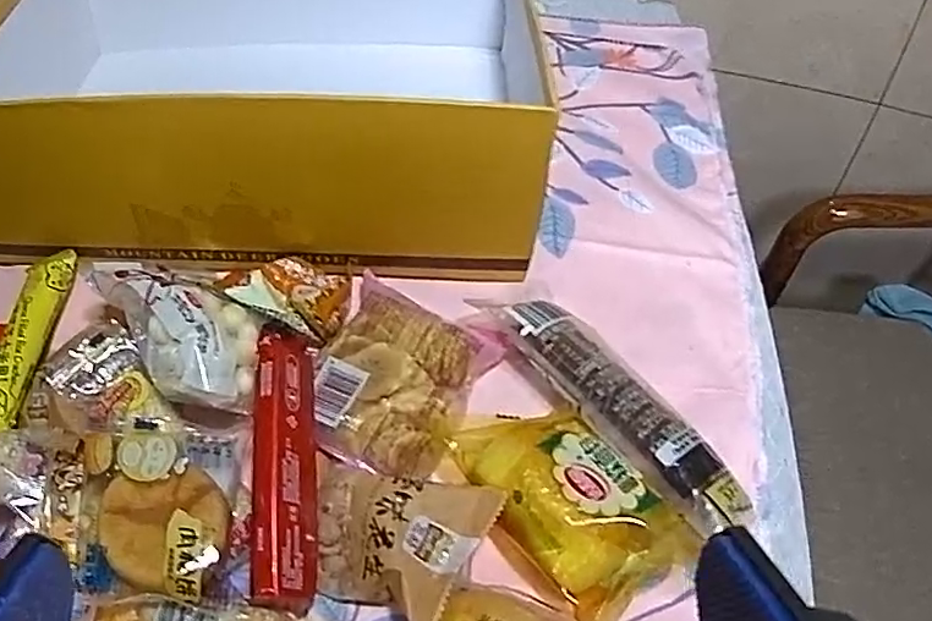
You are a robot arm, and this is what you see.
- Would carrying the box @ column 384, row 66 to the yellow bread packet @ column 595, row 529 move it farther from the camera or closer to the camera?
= closer
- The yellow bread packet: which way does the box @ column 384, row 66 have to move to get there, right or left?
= right
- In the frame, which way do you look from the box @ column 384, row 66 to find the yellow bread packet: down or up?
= down
